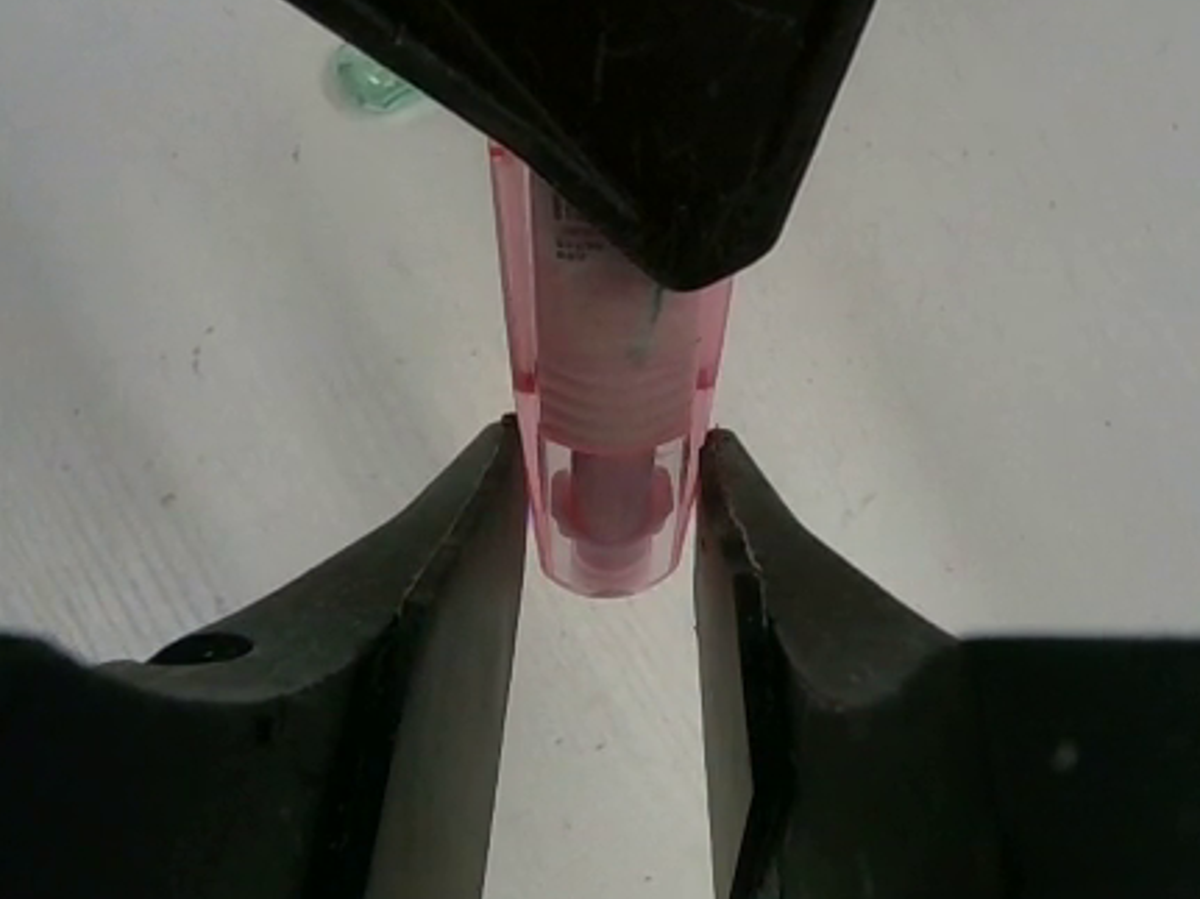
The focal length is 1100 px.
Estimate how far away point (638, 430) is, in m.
0.136
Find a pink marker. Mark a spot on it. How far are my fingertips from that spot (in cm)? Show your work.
Where the fingertips would meet: at (611, 450), depth ~ 14.9 cm
Pink marker: at (611, 352), depth ~ 12.9 cm
Ahead = object depth - fingertip depth = 12.9 - 14.9 = -2.0 cm
Right of the fingertips ~ 0.1 cm
Down from the fingertips ~ -1.4 cm
Straight-line distance = sqrt(ahead**2 + right**2 + down**2) = sqrt((-2.0)**2 + 0.1**2 + (-1.4)**2) = 2.4 cm
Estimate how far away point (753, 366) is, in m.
0.298
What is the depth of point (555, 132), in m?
0.093
